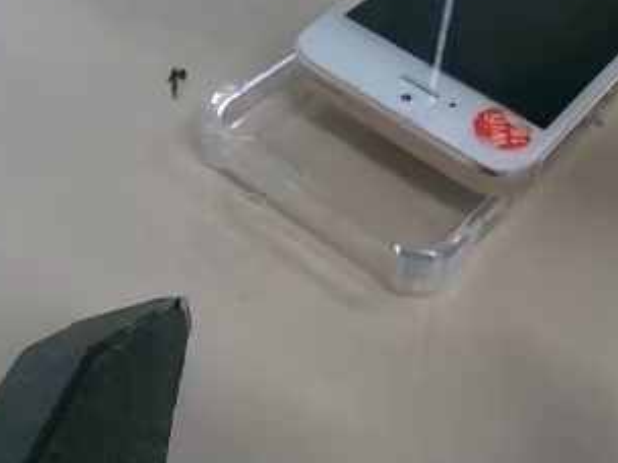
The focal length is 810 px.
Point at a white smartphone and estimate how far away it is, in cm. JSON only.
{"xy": [480, 51], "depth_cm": 16.8}
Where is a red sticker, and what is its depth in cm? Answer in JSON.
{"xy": [492, 126], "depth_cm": 15.5}
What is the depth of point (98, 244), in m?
0.15
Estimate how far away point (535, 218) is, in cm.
16.2
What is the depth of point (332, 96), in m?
0.17
